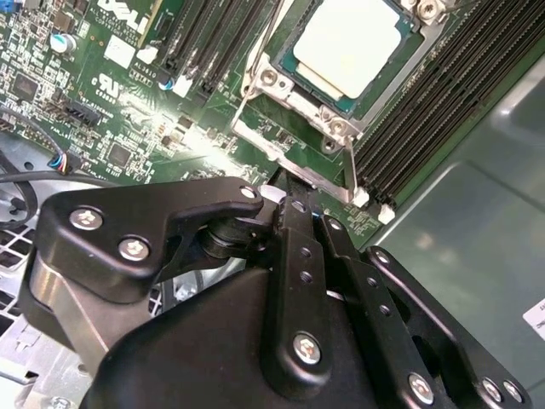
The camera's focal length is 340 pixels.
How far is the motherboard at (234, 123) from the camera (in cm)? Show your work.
Physical size ≈ 25.3 cm
Endpoints: (37, 123), (475, 123)
Apparent size = 475 - 37 = 438 px
Distance = focal length × physical size / apparent size = 340 × 25.3 / 438 = 19.6 cm
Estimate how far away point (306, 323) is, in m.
0.07
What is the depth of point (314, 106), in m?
0.18
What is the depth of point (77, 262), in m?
0.07
